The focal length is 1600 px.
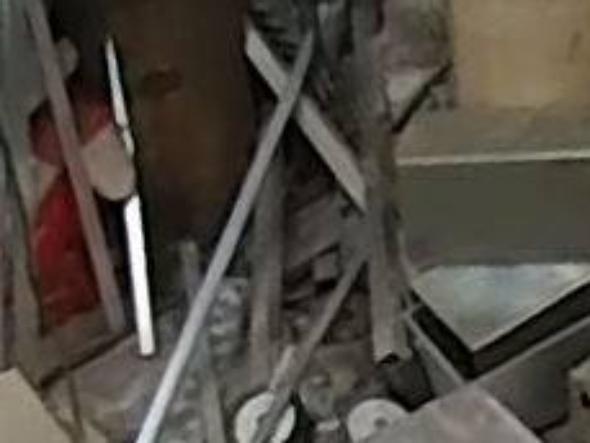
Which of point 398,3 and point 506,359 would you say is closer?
point 506,359

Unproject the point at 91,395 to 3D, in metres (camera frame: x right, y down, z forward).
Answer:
(-0.229, 0.196, 1.824)

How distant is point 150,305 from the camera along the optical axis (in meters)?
1.94

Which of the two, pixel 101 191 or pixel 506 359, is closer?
pixel 506 359

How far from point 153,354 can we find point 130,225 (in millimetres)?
158

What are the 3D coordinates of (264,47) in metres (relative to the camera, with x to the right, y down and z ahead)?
(-0.037, -0.211, 1.943)

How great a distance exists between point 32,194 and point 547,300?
618 millimetres

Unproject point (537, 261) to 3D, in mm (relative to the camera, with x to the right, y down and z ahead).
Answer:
(269, 44, 1774)

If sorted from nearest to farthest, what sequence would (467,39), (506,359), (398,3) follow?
(506,359) < (467,39) < (398,3)

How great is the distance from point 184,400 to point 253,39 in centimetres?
44.3

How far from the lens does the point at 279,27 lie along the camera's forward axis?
1.95 metres

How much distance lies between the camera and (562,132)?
1738 mm

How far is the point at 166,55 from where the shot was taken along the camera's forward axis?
185.5cm

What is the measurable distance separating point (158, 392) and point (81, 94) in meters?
0.37

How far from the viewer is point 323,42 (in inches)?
78.66

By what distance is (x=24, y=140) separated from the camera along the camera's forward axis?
190.4 centimetres

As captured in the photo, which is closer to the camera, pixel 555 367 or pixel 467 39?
pixel 555 367

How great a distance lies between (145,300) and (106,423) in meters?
0.19

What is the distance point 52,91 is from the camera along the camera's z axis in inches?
73.73

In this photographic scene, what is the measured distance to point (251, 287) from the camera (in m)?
1.94

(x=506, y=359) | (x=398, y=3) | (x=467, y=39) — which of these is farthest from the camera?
(x=398, y=3)

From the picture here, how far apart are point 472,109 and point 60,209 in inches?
19.85

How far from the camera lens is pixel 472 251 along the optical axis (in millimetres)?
1792
